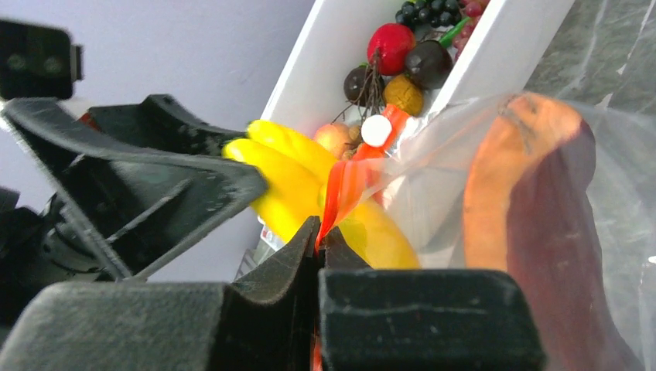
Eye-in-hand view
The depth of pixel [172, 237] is 16.0 centimetres.
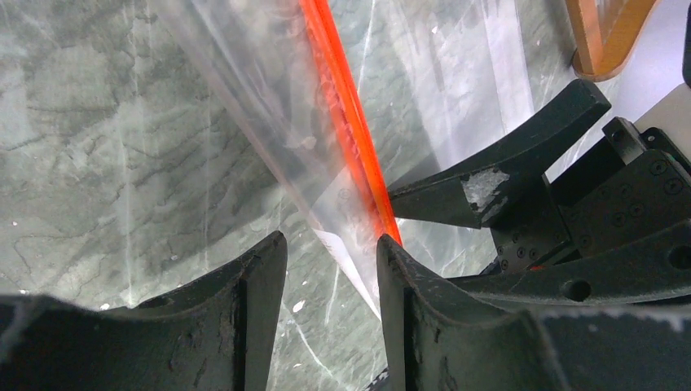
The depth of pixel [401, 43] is 18.1 centimetres.
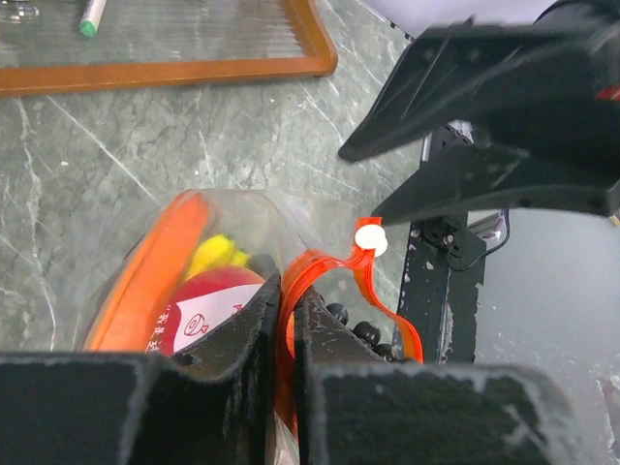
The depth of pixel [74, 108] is 35.4 centimetres.
